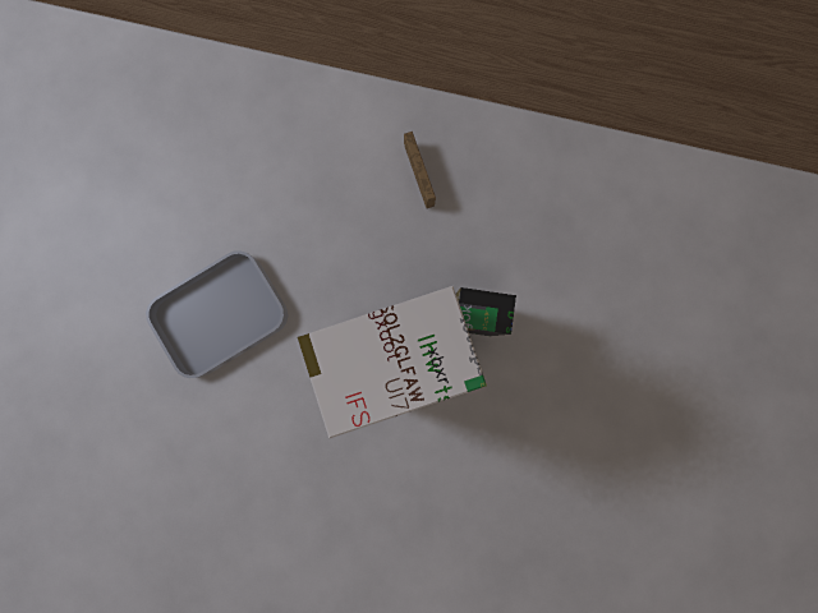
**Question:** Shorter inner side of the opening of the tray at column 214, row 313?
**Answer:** 7 cm.

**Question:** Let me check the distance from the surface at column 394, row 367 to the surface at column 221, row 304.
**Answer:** 25 cm.

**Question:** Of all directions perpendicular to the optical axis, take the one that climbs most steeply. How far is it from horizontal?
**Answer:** 4°.

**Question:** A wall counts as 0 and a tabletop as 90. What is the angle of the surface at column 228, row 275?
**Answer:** 90°.

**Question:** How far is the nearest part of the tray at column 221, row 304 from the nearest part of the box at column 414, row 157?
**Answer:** 14 cm.

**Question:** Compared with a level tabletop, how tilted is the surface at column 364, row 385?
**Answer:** 0°.

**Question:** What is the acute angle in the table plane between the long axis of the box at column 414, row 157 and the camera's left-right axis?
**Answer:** 71°.

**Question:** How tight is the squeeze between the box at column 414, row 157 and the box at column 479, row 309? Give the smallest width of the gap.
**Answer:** 8 cm.

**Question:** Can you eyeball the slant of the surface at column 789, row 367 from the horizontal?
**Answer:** 0°.

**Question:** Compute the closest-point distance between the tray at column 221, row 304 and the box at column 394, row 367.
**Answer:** 5 cm.

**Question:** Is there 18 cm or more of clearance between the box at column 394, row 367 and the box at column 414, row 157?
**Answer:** No.

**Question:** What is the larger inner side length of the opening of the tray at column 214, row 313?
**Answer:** 9 cm.

